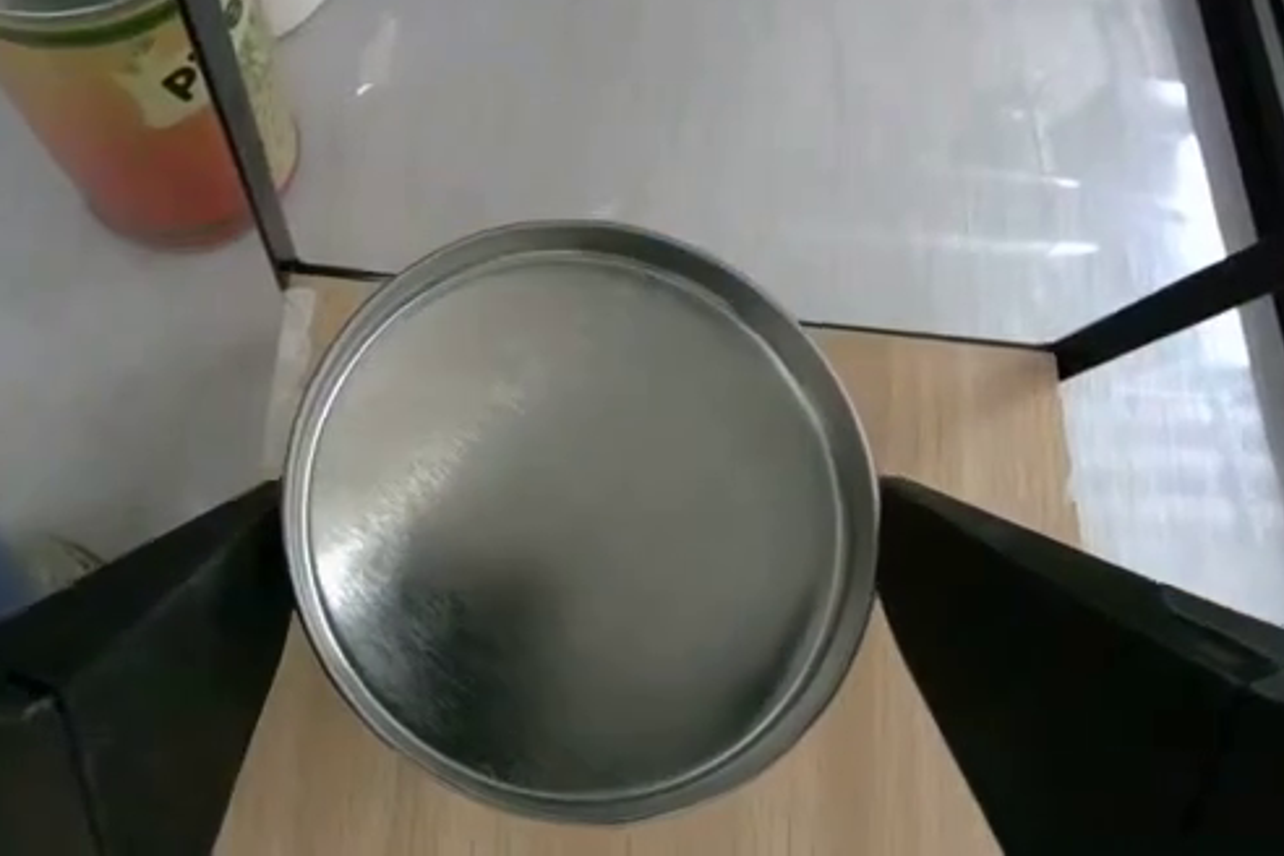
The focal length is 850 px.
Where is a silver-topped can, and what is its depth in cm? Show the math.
Position in the image: (578, 518)
Endpoints: (283, 523), (878, 523)
Apparent size = 878 − 283 = 595 px
Actual size ≈ 6.8 cm
Distance = focal length × actual size / apparent size = 850 × 6.8 / 595 = 9.7 cm
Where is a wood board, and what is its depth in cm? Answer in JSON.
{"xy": [977, 439], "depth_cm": 21.0}
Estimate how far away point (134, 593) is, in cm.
7.4
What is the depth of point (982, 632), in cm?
8.5
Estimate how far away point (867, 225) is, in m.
0.280
